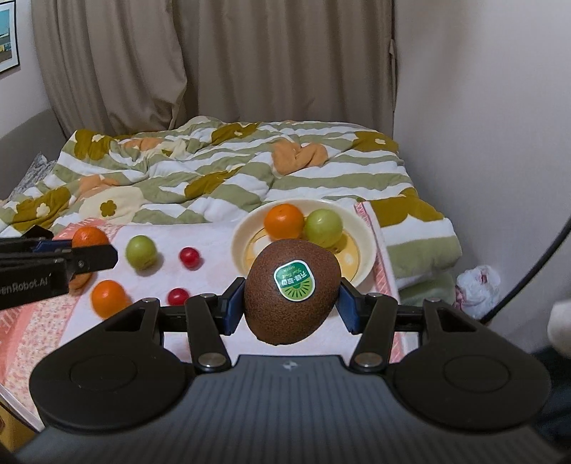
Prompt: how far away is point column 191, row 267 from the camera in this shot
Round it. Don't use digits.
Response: Thirty-seven centimetres.

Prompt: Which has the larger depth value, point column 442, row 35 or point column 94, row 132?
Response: Point column 94, row 132.

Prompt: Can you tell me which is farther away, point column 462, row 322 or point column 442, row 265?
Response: Point column 442, row 265.

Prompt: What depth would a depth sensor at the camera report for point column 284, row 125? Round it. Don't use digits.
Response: One hundred twenty-six centimetres.

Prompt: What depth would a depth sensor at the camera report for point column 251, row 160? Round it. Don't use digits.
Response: Ninety-one centimetres.

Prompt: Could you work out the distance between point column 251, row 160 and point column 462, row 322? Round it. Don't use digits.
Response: Eighty-nine centimetres.

